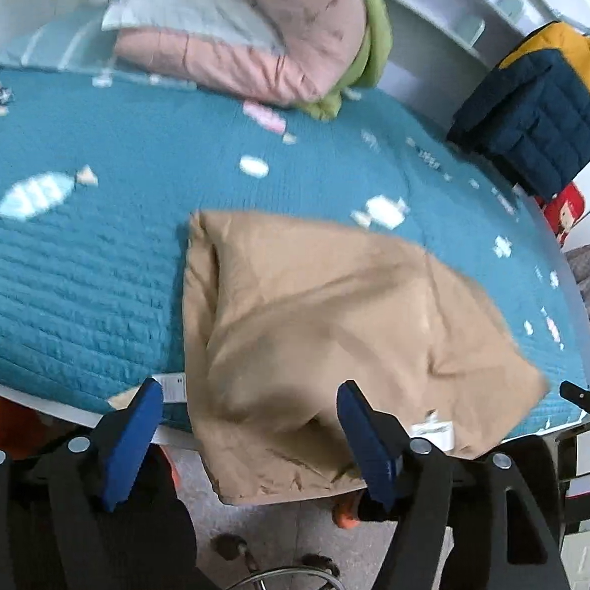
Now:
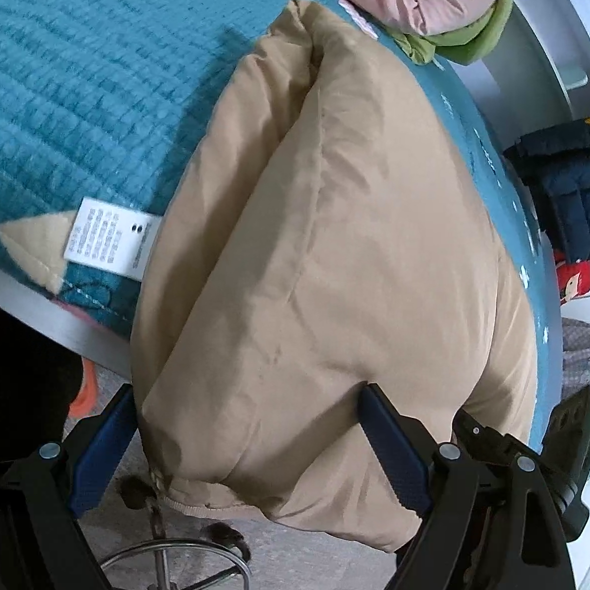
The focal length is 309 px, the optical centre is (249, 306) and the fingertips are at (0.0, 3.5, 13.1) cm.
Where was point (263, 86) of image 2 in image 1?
[197, 287]
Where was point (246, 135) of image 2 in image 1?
[198, 317]
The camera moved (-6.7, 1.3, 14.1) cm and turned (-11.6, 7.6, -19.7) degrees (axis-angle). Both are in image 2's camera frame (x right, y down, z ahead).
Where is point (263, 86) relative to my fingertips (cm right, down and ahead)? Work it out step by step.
Match in image 1: (197, 287)
Lens distortion: too large to triangulate
Depth by eye: about 12.3 cm
Right of the camera: about 0.7 cm
Down from the camera: about -10.7 cm
Offset = (right, down, depth) - fingertips = (0.7, -10.7, 12.3) - (0.0, 3.5, 13.1) = (0.7, -14.2, -0.8) cm
Would the fingertips close on that exact spot? no
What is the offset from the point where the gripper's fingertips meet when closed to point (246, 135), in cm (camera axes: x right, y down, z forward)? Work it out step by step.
Match in image 1: (198, 317)
Lens distortion: too large to triangulate
Depth by eye: about 11.9 cm
Right of the camera: about -0.1 cm
Down from the camera: about -7.4 cm
Offset = (right, down, depth) - fingertips = (-0.1, -7.4, 11.9) - (0.0, 3.5, 13.1) = (-0.1, -10.9, -1.2) cm
Would the fingertips close on that exact spot? no
